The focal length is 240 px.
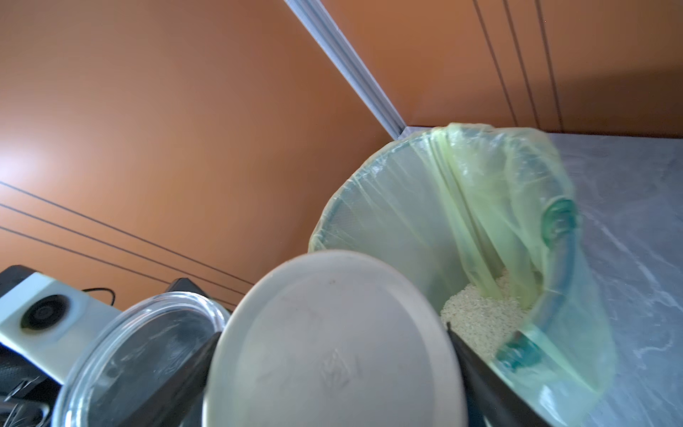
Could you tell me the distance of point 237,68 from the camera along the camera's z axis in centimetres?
54.1

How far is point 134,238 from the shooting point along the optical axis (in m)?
0.540

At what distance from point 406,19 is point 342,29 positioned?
0.604 feet

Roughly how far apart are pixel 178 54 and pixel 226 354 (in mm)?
598

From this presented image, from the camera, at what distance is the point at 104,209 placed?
50.1 centimetres

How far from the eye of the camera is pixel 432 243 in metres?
0.342

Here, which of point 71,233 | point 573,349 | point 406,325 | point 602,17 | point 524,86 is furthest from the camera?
point 71,233

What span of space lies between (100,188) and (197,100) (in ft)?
0.843

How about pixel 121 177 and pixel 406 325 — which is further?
pixel 121 177

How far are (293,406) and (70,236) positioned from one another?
26.30 inches

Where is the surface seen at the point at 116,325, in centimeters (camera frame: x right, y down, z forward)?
(-12.7, 6.4, 13.9)

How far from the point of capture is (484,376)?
0.231ft

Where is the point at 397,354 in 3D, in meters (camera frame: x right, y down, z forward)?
(0.021, 0.046, 0.080)

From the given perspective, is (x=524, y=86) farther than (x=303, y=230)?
No

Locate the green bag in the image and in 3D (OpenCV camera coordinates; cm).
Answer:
(406, 207), at (9.7, -0.2, 32.0)

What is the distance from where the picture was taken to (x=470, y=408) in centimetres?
7.7

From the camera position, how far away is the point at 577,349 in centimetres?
12.5

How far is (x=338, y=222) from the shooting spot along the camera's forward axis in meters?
0.318
